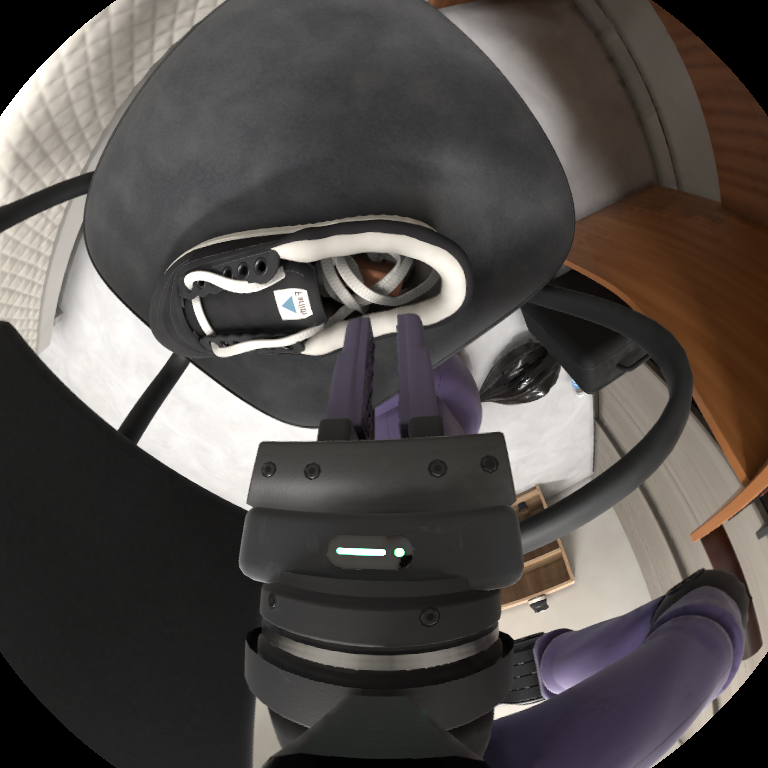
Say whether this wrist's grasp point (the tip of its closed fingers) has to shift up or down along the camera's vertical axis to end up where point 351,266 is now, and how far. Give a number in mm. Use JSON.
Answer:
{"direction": "up", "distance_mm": 50}

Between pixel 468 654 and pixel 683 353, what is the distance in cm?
22.6

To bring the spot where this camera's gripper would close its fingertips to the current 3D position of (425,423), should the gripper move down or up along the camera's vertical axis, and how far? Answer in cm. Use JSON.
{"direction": "down", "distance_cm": 3.7}

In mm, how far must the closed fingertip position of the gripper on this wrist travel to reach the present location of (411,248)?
49

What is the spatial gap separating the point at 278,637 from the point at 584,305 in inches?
12.50

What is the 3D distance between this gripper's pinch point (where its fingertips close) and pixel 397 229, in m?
0.06

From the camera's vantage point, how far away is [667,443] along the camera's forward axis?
0.364 ft

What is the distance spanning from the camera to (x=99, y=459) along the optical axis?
0.15 meters

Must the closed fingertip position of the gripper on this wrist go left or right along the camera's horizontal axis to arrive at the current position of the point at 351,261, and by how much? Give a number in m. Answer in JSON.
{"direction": "left", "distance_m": 0.021}

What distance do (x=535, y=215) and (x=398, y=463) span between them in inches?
9.91

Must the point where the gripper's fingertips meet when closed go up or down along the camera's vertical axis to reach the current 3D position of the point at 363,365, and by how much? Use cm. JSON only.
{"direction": "down", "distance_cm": 1.8}

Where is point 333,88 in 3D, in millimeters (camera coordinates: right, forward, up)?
(-38, 127, 224)

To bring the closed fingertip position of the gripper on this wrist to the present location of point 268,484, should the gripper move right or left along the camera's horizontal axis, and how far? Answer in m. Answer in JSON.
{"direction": "left", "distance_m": 0.031}

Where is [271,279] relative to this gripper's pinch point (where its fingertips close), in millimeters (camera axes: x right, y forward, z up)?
(-64, 16, 34)

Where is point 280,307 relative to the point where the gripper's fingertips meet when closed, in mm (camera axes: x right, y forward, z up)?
(-62, 27, 20)

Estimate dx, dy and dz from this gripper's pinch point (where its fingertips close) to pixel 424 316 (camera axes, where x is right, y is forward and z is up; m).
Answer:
(0.023, 0.032, 0.014)

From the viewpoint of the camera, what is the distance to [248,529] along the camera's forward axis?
5.9 centimetres

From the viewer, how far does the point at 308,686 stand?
2.6 cm

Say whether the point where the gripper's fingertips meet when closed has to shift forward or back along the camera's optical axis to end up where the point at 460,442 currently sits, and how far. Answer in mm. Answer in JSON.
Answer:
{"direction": "back", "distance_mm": 59}

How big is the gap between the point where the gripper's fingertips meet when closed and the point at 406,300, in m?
0.07
